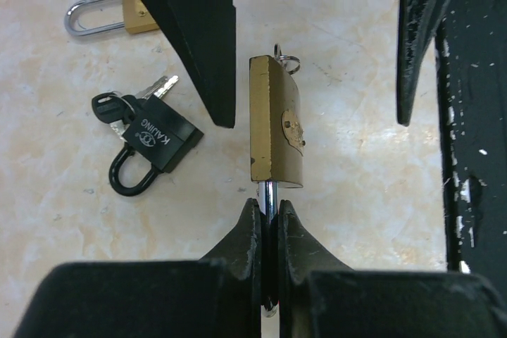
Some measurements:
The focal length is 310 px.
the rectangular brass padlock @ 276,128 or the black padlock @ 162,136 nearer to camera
rectangular brass padlock

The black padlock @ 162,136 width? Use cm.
5.3

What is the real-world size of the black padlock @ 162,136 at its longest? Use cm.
8.7

